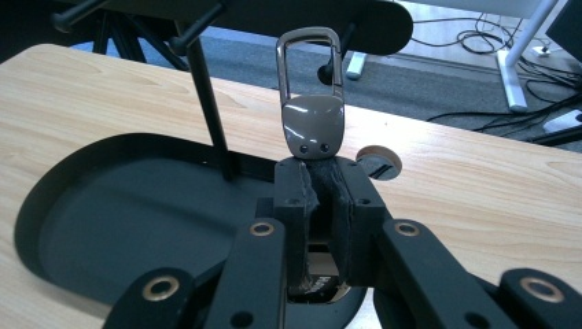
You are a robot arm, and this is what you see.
The range from the camera to the metal clip at (312, 103) is 4 inches.
In this photo, of the surface at (165, 29) and the surface at (424, 65), the more distant one is the surface at (424, 65).
Measured from the camera, the surface at (493, 32) sits behind the surface at (555, 243) by 60 inches.
Of the two, the surface at (153, 180) and the surface at (100, 243), the farther is the surface at (153, 180).
Seen from the camera, the surface at (301, 311) lies at a depth of 9 inches.
The direct distance between the metal clip at (312, 103) and the surface at (100, 243) works out to 10 inches.
